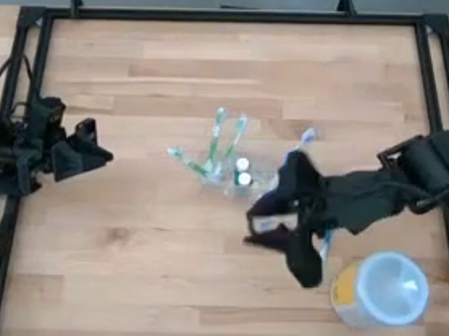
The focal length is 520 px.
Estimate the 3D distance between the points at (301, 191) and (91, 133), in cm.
41.8
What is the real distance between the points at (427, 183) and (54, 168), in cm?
51.8
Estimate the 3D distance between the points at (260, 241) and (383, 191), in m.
0.205
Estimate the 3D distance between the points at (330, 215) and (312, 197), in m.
0.058
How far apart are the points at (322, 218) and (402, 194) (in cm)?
10.8
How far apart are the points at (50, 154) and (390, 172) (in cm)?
47.7
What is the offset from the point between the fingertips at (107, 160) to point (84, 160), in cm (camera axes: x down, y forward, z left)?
-0.1, -1.1, 3.2
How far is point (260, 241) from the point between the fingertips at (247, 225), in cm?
3.9
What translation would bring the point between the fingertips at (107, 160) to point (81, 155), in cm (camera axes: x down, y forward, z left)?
-0.9, -1.1, 3.7
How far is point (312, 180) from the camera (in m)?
0.638
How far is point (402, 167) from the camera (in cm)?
61.7
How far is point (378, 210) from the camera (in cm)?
54.4
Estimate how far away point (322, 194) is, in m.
0.635
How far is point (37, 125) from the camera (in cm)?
77.9
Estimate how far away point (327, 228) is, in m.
0.652
